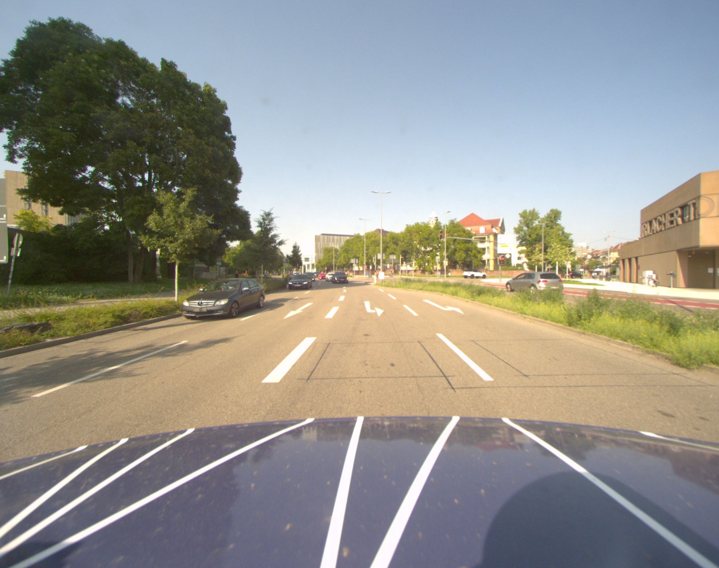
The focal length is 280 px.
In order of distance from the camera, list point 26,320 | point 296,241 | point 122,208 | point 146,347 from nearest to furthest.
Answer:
point 146,347 → point 26,320 → point 122,208 → point 296,241

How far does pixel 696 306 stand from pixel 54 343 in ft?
75.8

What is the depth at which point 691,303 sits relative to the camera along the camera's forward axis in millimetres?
13592

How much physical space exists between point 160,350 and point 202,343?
882 mm

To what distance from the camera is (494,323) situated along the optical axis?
342 inches

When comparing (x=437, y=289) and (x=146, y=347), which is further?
(x=437, y=289)

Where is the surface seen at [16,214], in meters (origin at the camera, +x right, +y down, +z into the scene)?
(-50.57, -10.26, 41.60)

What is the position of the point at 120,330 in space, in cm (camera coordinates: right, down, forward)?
(-727, 140, 866)

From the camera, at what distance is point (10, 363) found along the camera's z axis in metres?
5.88

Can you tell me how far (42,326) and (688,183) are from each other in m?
33.9

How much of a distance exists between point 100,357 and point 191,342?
1.72 m

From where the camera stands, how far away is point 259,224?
23.4 metres

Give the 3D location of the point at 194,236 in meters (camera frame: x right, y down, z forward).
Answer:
(-7.08, -2.04, 12.08)

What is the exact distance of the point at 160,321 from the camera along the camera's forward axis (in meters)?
10.1

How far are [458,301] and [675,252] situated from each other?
790 inches

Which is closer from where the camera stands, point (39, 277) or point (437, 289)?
point (437, 289)

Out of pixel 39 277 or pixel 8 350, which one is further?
pixel 39 277

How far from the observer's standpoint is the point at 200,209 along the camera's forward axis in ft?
82.2

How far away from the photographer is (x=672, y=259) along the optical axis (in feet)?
70.6

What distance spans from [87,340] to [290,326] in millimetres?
5187

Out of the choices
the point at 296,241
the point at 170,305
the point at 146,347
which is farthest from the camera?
the point at 296,241

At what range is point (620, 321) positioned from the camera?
599 centimetres

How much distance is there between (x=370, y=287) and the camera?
2774 cm
